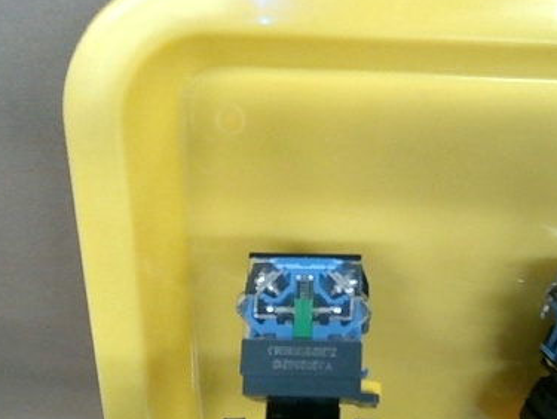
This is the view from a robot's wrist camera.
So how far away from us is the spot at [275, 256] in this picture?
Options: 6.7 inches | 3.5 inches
6.7 inches
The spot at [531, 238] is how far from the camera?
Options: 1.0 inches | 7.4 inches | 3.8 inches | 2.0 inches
7.4 inches
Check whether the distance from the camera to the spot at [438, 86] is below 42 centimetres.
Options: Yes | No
Yes
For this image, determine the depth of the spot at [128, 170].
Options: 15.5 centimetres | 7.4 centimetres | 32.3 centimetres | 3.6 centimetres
15.5 centimetres
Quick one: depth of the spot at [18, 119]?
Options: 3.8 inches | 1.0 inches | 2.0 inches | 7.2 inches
7.2 inches
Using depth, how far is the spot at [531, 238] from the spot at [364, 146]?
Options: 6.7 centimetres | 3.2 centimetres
6.7 centimetres
